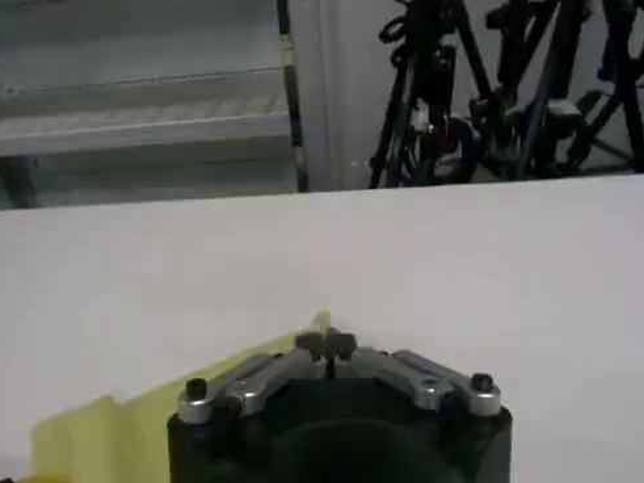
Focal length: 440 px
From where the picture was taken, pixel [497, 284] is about 25.4 centimeters away.
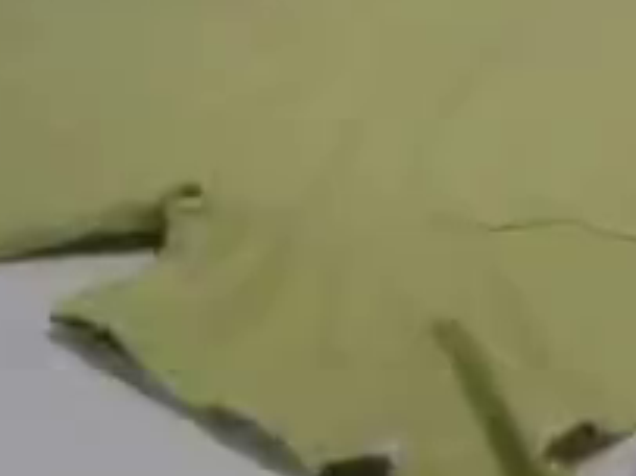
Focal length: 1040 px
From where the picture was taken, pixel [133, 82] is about 46.5 centimeters away.
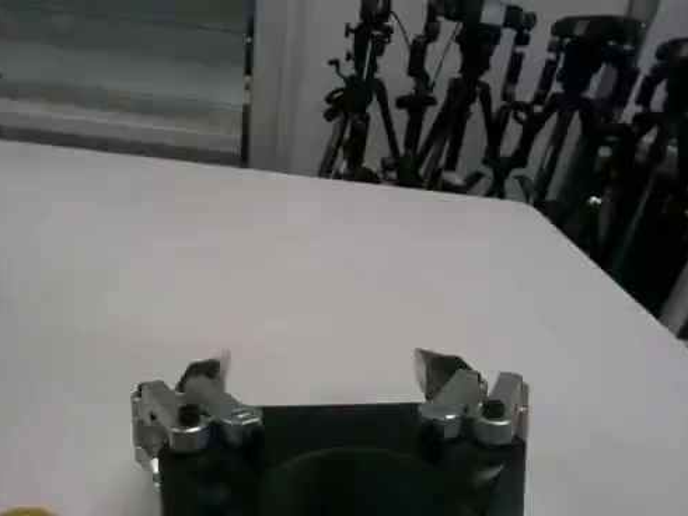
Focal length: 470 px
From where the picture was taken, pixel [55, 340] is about 28.7 centimeters away.
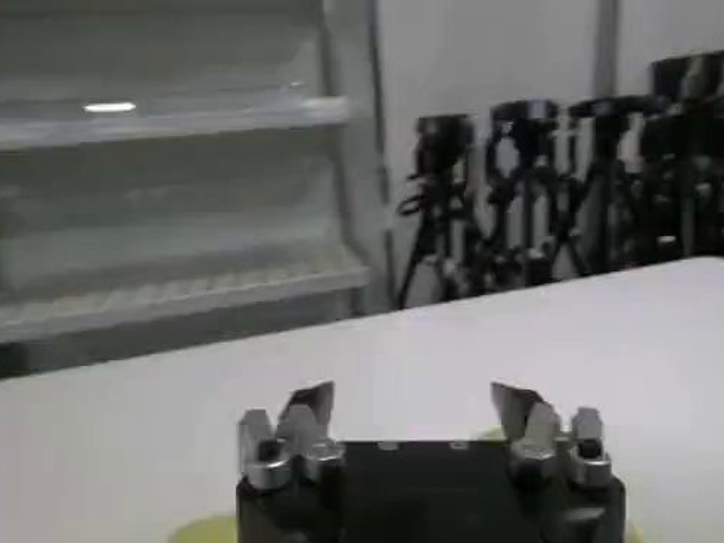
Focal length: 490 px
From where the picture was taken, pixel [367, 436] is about 41.1 centimeters away.
